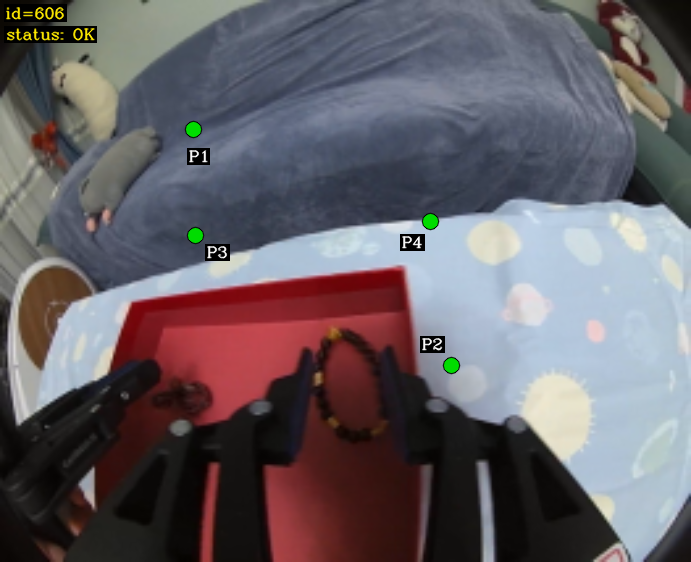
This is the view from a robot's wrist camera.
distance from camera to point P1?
32.0 in
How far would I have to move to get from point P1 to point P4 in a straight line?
43.0 in
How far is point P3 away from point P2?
30.0 in
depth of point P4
8.9 in
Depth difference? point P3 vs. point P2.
20.7 in
